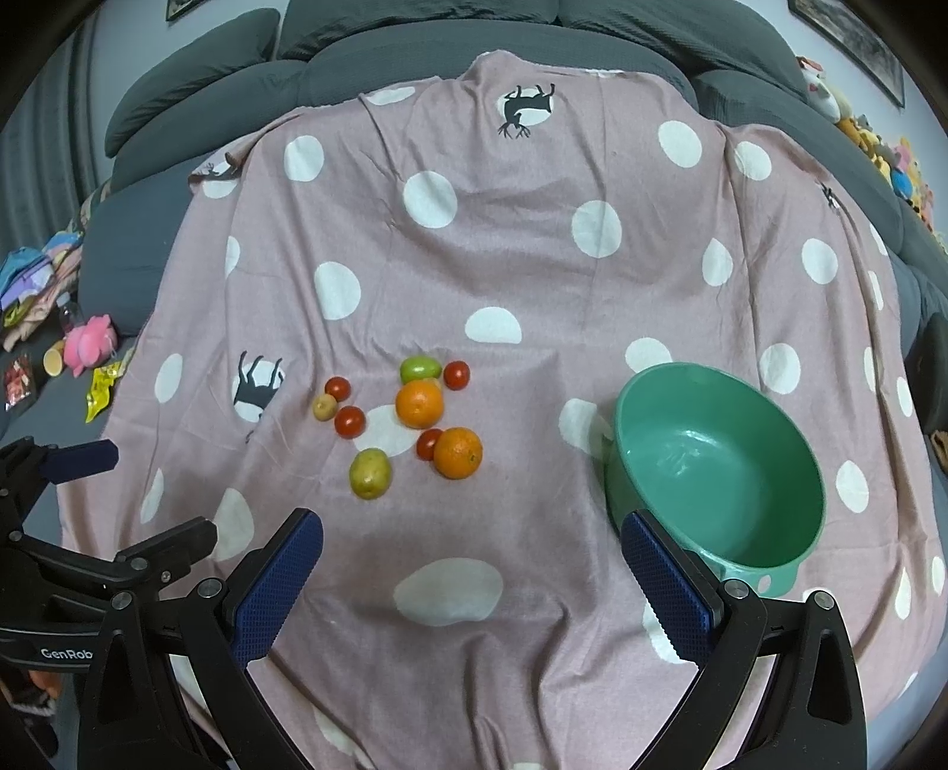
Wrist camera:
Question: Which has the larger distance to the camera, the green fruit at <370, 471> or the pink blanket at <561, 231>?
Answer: the pink blanket

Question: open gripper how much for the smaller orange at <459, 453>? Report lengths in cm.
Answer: roughly 3.9 cm

